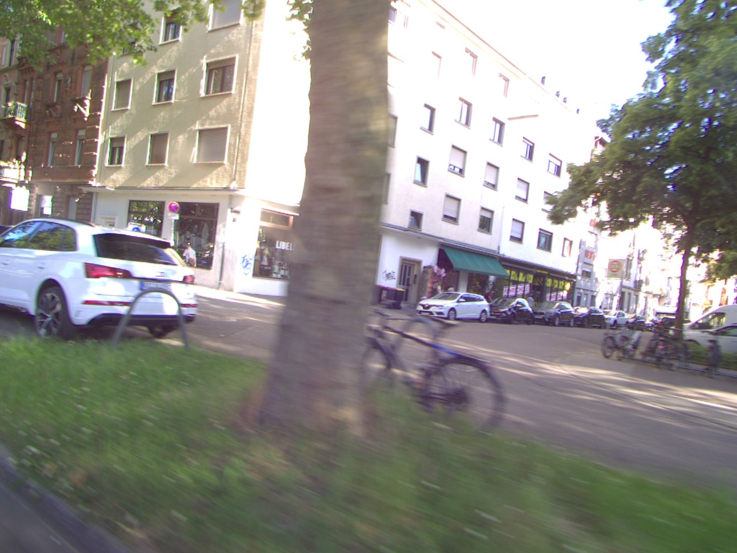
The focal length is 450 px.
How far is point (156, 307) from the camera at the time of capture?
20.9 feet

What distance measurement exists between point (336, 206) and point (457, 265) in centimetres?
2417

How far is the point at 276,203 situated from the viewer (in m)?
19.5

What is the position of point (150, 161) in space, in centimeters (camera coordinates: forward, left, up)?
(2288, 1077, 548)

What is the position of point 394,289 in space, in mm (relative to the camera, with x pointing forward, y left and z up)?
(24183, -1416, -648)

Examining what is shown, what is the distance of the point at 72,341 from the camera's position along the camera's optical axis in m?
6.04

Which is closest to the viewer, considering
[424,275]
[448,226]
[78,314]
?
[78,314]

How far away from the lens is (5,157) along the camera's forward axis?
1252 inches

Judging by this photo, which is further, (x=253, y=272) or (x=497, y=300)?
(x=497, y=300)

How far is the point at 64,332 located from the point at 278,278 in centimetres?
1447

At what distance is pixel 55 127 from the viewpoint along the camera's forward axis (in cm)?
2812

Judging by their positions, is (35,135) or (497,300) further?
(35,135)

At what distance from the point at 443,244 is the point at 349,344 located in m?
24.8

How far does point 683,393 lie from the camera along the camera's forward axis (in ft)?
30.2

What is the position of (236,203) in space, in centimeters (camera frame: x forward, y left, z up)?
(1909, 548, 288)

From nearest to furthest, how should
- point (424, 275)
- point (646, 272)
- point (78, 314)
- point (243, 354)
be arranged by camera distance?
point (78, 314), point (243, 354), point (424, 275), point (646, 272)

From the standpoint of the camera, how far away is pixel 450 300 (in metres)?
21.7

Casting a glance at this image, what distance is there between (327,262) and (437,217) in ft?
80.3

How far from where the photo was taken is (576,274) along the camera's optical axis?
126ft

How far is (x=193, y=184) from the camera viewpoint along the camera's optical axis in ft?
67.8

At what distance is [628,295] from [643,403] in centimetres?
4779

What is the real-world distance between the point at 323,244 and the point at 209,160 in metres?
19.3

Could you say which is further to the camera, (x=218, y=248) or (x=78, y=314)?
(x=218, y=248)
